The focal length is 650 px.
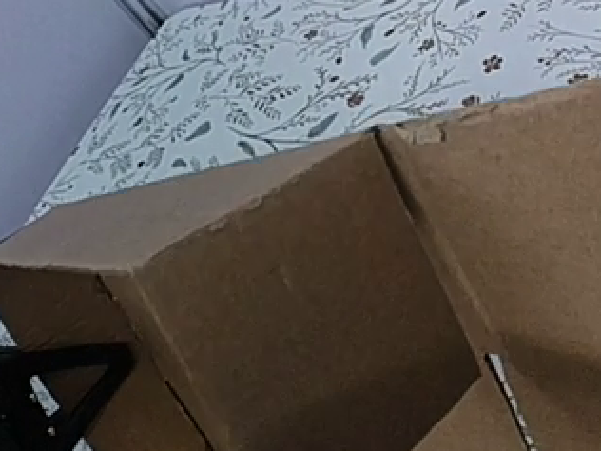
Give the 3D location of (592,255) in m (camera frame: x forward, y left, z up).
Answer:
(0.110, -0.053, -0.006)

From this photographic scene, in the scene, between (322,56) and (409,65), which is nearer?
(409,65)

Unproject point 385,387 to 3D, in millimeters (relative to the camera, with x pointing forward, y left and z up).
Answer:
(132, -18, -34)

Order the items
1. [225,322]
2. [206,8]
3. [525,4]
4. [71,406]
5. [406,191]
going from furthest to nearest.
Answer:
[206,8]
[525,4]
[71,406]
[406,191]
[225,322]

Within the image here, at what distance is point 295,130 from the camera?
0.54 m

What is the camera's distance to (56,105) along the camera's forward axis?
77.9 centimetres

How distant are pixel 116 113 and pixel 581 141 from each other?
27.70 inches

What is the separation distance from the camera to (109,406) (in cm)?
33.5

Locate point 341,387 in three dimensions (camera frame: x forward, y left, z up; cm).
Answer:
(12.6, -0.8, -3.2)

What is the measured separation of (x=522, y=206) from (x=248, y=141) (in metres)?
0.46

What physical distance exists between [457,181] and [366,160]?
0.02m

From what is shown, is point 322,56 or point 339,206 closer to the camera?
point 339,206

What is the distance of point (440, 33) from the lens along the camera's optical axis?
0.51 meters

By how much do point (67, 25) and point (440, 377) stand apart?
2.546 feet

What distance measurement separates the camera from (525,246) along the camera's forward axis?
0.12 metres

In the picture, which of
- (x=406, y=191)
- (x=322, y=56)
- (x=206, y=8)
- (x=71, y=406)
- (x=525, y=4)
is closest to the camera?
(x=406, y=191)

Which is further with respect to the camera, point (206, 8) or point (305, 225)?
point (206, 8)

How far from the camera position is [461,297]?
0.14 metres

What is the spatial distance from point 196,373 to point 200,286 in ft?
0.05

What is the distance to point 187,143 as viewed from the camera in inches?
24.40

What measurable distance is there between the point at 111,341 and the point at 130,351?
0.01 m

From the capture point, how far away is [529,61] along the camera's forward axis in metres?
0.44

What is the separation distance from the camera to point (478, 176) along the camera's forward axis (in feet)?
0.39
